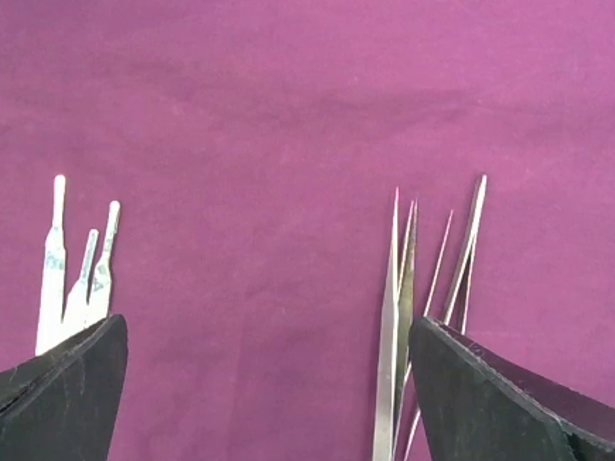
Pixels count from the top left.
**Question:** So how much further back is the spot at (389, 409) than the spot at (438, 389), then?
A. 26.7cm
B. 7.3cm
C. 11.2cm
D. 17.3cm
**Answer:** C

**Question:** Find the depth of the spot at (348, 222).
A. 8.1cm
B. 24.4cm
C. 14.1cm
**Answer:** B

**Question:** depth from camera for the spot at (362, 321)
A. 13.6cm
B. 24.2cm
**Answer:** B

